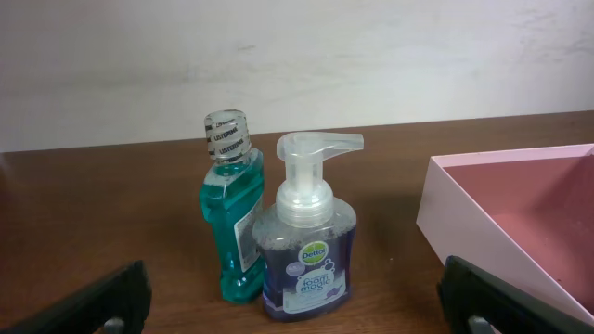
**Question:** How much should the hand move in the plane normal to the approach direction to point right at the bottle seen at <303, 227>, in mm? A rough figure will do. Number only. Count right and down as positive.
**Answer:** +5, +61

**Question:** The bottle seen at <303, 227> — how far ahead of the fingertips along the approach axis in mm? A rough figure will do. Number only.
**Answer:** 104

